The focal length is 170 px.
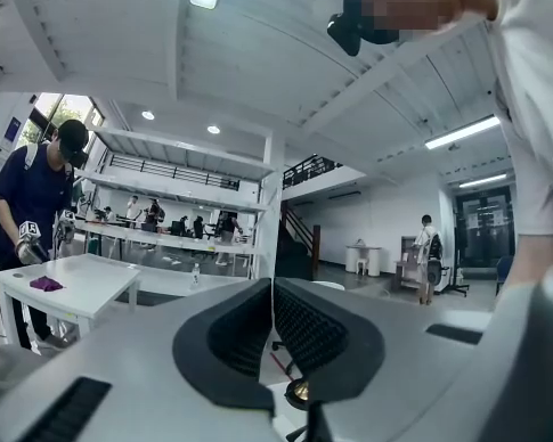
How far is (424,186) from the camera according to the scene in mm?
3374

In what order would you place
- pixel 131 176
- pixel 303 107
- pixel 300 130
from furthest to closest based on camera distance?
pixel 131 176, pixel 300 130, pixel 303 107

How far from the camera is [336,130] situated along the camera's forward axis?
2.47m

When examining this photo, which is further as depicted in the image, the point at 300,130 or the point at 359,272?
the point at 359,272

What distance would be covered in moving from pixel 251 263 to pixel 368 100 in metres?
2.57

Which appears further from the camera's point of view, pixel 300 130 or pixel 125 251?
pixel 125 251

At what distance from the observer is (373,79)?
4.215ft

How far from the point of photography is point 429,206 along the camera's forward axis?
3297 mm

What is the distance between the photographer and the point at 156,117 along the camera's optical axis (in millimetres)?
4939

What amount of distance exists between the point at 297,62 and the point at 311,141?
1.37 m

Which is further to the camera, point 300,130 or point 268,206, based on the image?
point 300,130

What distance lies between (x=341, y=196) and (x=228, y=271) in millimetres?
4063

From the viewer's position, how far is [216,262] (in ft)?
14.57

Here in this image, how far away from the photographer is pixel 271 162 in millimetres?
2185

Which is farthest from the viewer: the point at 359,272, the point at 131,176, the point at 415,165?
the point at 131,176

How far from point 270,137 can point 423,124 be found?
237.3 centimetres

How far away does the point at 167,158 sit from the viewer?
163.5cm

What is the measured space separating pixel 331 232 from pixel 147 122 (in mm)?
8215

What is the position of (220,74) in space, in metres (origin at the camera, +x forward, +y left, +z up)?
(1.500, 0.645, 1.670)

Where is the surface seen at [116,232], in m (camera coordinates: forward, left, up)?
(1.080, 1.260, -0.136)

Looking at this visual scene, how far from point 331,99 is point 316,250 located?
3866 millimetres

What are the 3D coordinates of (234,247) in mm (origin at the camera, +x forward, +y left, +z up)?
(1505, 371, -241)

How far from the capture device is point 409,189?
368.8 centimetres
